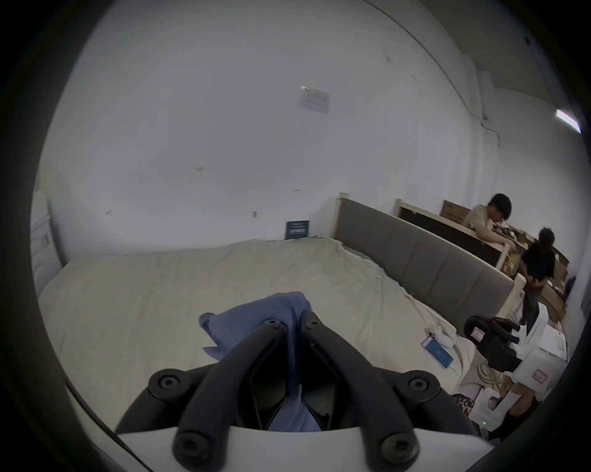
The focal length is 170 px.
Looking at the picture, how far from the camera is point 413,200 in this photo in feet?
5.757

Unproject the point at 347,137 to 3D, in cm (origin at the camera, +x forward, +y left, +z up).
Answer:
(110.8, -37.6, 72.8)

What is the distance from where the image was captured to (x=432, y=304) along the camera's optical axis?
0.567 metres

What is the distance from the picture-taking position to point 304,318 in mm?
96

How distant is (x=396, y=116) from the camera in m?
1.190

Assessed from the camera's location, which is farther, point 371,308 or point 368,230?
point 368,230

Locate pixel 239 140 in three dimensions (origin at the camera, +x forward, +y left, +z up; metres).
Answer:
(0.858, 0.319, 0.543)

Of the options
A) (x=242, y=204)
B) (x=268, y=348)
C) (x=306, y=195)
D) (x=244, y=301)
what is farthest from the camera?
(x=306, y=195)

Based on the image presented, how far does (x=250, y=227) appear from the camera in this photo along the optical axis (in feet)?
3.583

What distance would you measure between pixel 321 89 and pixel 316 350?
1.332 meters

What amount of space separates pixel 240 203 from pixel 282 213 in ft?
0.956

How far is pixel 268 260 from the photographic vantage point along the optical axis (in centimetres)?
89.2

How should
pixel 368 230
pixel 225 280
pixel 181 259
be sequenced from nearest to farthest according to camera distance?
pixel 225 280 → pixel 181 259 → pixel 368 230

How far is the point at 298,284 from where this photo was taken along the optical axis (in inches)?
28.97

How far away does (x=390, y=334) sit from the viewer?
0.493 meters

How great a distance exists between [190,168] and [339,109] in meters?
1.051

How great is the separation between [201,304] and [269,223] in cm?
69.8

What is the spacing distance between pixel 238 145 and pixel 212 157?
6.38 inches

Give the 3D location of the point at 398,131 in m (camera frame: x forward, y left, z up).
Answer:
(1.267, -0.969, 0.996)

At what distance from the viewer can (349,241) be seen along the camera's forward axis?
110.3 cm

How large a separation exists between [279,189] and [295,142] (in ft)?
1.060

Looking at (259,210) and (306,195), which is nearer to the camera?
(259,210)

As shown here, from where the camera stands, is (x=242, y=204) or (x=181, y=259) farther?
(x=242, y=204)
